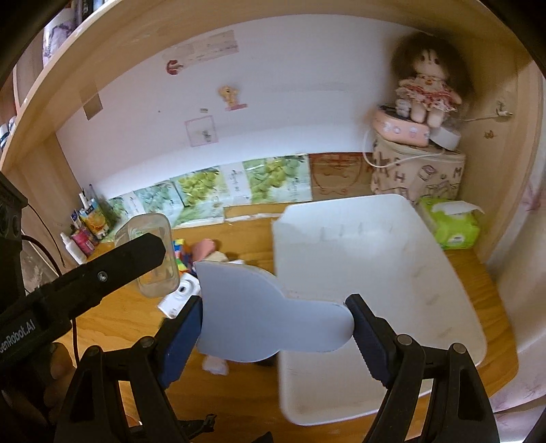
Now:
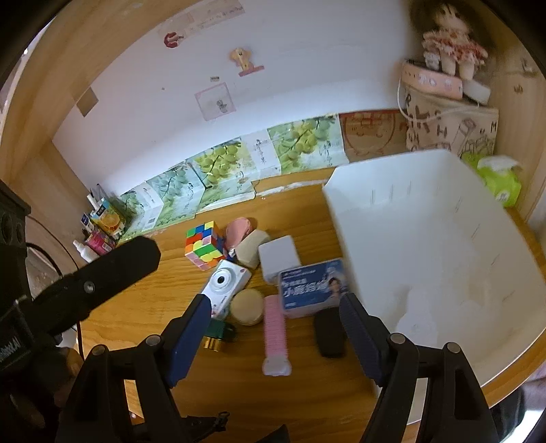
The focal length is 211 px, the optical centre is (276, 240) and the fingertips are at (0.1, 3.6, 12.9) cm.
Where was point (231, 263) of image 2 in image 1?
[193, 277]
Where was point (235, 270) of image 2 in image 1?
[194, 282]
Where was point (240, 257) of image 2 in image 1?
[199, 272]
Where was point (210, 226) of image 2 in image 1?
[180, 242]
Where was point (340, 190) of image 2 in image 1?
[290, 226]
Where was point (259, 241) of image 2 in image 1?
[218, 261]
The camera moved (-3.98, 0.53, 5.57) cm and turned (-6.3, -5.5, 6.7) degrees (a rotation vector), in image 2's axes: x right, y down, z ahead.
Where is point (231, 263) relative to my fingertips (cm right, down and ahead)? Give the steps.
Match in image 1: (193, 277)
Lens distortion: too large to triangulate
Depth ≈ 31.8 cm
Right of the camera ≈ -6.9 cm
Down from the camera ≈ 3.6 cm
Offset = (right, down, depth) − fingertips = (-6.9, 3.6, 31.8) − (0.1, 3.6, 12.9) = (-7.0, 0.0, 18.9) cm
Between the fingers? no
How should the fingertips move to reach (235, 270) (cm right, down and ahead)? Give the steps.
Match in image 1: (194, 282)
Lens distortion: too large to triangulate
Depth ≈ 31.0 cm
Right of the camera ≈ -6.2 cm
Down from the camera ≈ 4.4 cm
Offset = (right, down, depth) − fingertips = (-6.2, 4.4, 31.0) − (0.1, 3.6, 12.9) = (-6.3, 0.8, 18.1) cm
Between the fingers? no
